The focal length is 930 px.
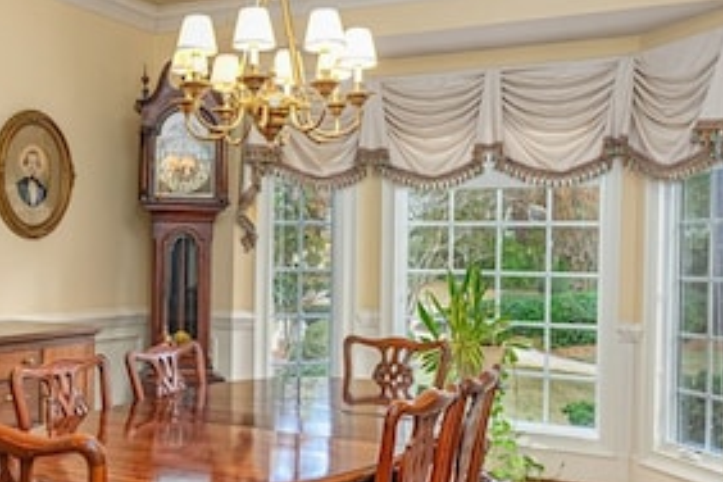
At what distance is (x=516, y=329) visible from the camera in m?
5.41

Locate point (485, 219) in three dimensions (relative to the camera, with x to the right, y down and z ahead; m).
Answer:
(0.70, -0.12, 5.47)

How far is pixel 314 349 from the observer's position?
5.68 meters

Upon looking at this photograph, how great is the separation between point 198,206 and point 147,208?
0.97 ft

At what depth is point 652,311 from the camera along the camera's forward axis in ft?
16.4

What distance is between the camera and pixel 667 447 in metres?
4.93

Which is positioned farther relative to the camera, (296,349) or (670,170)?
(296,349)

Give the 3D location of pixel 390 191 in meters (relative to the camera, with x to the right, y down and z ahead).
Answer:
(0.16, -0.30, 5.61)

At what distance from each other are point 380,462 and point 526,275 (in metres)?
3.33

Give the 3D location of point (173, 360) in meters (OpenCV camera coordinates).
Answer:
(-0.71, 0.45, 3.43)

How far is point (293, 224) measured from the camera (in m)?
5.70

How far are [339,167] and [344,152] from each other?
0.30ft

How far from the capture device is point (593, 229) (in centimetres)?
526

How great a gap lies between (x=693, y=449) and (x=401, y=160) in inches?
83.0

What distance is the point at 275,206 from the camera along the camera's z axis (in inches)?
225

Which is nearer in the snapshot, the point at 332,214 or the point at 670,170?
the point at 670,170

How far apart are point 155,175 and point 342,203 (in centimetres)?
117

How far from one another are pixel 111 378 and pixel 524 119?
268 cm

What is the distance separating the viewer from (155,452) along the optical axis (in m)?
2.40

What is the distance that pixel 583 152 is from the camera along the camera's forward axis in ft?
16.3

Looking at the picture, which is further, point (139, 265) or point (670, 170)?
point (139, 265)
